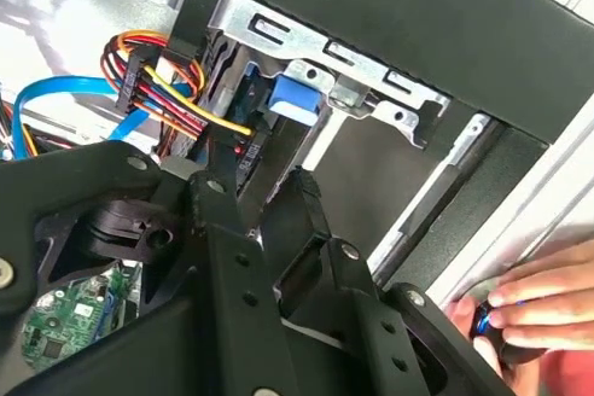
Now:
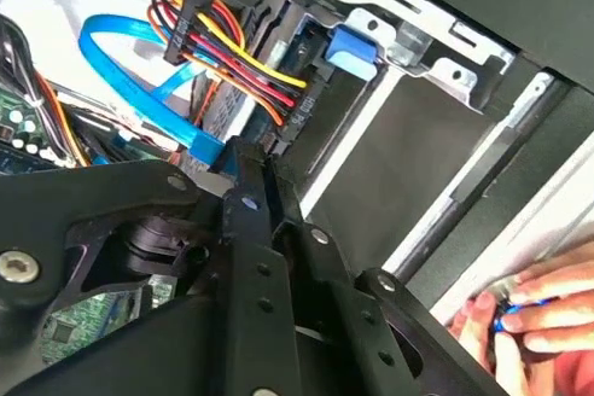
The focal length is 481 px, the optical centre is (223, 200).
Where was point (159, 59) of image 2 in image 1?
hidden
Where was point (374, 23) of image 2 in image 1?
[313, 72]
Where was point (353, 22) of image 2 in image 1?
[292, 72]
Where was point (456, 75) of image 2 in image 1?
[398, 116]
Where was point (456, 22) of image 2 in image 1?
[390, 71]
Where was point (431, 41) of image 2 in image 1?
[369, 89]
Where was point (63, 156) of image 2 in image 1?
hidden
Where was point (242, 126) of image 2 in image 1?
hidden
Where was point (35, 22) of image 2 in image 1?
[7, 53]
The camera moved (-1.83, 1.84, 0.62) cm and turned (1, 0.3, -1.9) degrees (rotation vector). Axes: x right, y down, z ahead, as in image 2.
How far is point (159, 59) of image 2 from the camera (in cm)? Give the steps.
Match in image 1: hidden, so can't triangulate
Depth ≈ 31.2 cm
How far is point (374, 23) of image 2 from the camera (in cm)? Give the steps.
Match in image 1: (313, 72)
Lens distortion: small
With the camera's turn undone = (313, 72) rotated by (-1, -0.3, 1.9) degrees = (314, 84)
Shift in y = 84 - 23 = 61 px
Pixels from centre = 84 - 200 = -116 px
Depth = (focal length * move down - pixels from centre * move ahead) / shift = (481 * 1.84 - (-116) * 0.62) / 61 = (885.04 - (-71.92)) / 61 = 956.96 / 61 = 15.7 cm
